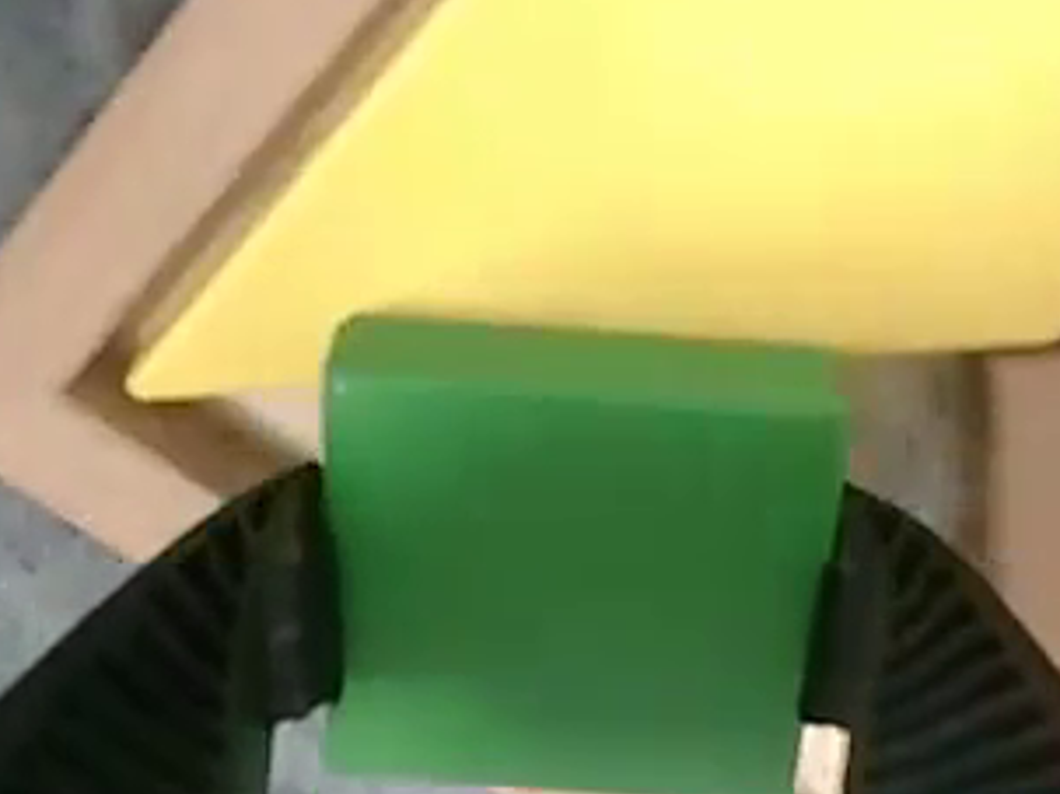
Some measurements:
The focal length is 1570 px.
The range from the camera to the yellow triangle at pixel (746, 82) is 10cm.
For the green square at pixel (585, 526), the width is 3cm.
